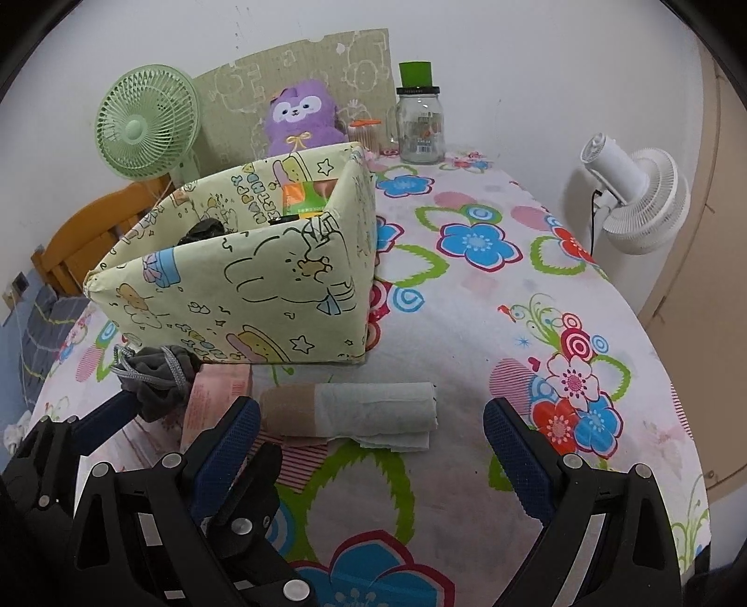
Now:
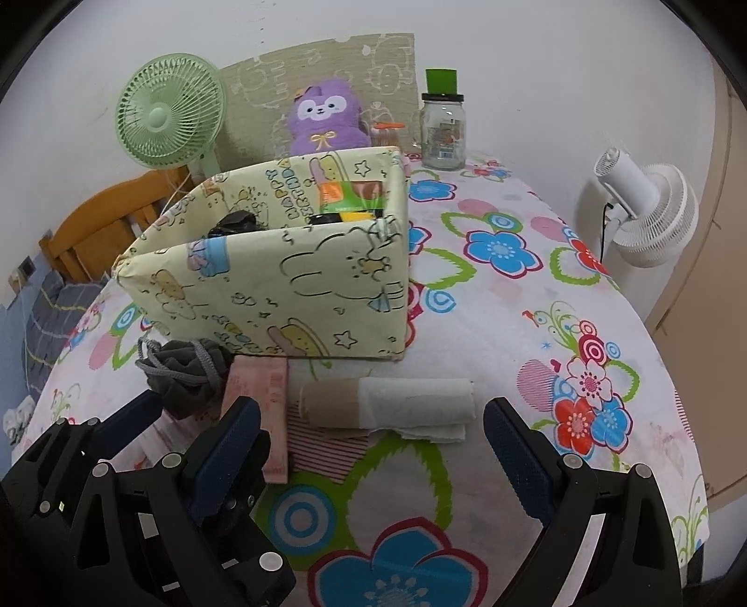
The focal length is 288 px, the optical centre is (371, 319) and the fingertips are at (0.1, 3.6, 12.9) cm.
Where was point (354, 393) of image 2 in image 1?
[311, 400]
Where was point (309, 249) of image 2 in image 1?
[248, 254]
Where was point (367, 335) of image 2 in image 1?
[323, 338]
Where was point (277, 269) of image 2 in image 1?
[222, 276]
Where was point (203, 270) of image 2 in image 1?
[158, 282]
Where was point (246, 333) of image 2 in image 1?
[208, 340]
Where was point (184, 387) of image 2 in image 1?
[153, 390]
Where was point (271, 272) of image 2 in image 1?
[218, 280]
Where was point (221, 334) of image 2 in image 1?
[187, 340]
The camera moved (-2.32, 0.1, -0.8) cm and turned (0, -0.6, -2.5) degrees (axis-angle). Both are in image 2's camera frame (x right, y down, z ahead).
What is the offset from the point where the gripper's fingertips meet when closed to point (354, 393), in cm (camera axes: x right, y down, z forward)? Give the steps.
Same point in image 1: (311, 400)
Lens distortion: too large to triangulate
Estimated depth ~ 15.1 cm
Right of the camera = (x - centre x) * depth / focal length = (354 - 371) * 15.1 / 288 = -0.9 cm
Down from the camera = (y - centre y) * depth / focal length = (393 - 319) * 15.1 / 288 = 3.9 cm
From the fingertips = (right, down, depth) - fingertips = (-0.9, 3.9, 15.1) - (0.1, 3.6, 12.9) = (-1.0, 0.3, 2.2) cm
Between the fingers? no
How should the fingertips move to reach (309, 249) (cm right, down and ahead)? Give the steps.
Same point in image 1: (248, 254)
Lens distortion: too large to triangulate
Estimated depth ~ 12.2 cm
Right of the camera ~ -2.7 cm
Down from the camera ~ -3.1 cm
From the fingertips = (right, down, depth) - fingertips = (-2.7, -3.1, 12.2) - (0.1, 3.6, 12.9) = (-2.8, -6.7, -0.7) cm
Between the fingers? no
